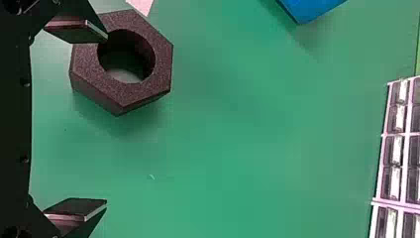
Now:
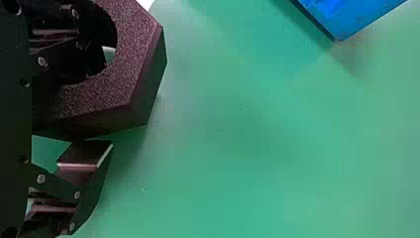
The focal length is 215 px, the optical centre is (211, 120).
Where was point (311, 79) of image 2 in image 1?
[276, 57]
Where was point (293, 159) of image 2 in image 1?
[258, 117]
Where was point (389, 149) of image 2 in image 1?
[329, 110]
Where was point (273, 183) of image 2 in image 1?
[244, 133]
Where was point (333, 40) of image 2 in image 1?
[296, 23]
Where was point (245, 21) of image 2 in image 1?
[227, 8]
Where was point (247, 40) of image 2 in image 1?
[228, 25]
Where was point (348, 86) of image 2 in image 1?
[304, 62]
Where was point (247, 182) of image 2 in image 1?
[226, 133]
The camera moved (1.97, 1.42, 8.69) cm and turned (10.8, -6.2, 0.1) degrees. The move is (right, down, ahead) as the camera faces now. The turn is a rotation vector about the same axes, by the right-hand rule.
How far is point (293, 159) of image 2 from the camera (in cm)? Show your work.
In image 1: (258, 117)
Lens distortion: small
Without the rotation = (258, 117) rotated by (-10.8, 6.2, -0.1) degrees = (284, 158)
Parallax in x = 284 − 293 = -9 px, too small to triangulate
Depth by eye ≈ 23.5 cm
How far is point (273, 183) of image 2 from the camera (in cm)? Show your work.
In image 1: (244, 133)
Lens distortion: small
Without the rotation = (244, 133) rotated by (-10.8, 6.2, -0.1) degrees = (270, 175)
Parallax in y = 175 − 183 = -8 px, too small to triangulate
Depth by eye ≈ 21.5 cm
